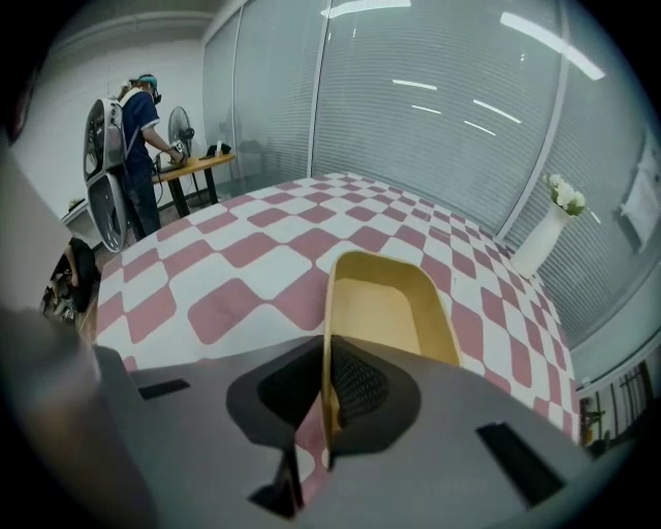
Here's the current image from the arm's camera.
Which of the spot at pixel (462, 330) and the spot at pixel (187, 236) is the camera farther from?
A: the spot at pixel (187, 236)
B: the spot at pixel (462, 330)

A

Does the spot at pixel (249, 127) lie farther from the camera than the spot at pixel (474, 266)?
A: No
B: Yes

B

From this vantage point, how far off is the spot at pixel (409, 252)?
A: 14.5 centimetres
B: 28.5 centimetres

B

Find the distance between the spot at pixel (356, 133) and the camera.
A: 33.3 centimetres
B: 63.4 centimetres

B

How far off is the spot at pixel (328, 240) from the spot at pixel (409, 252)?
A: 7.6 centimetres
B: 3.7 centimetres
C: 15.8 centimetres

C

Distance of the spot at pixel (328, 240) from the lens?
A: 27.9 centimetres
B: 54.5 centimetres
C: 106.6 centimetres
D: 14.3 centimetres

A

